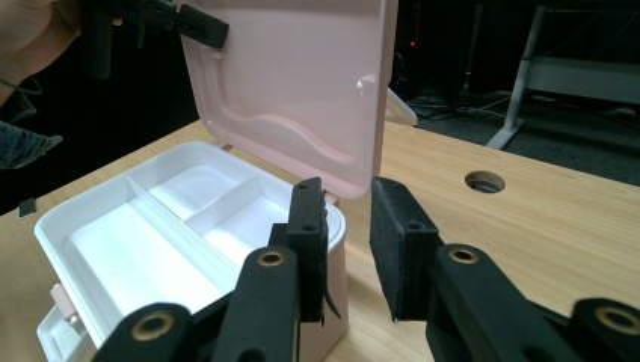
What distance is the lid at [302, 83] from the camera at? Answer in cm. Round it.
25 cm from the camera.
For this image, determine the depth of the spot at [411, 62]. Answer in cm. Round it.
The depth is 206 cm.
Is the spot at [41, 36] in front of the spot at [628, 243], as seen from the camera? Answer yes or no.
yes
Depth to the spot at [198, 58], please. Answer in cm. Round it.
Its depth is about 32 cm.
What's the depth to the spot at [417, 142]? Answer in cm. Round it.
Roughly 53 cm.
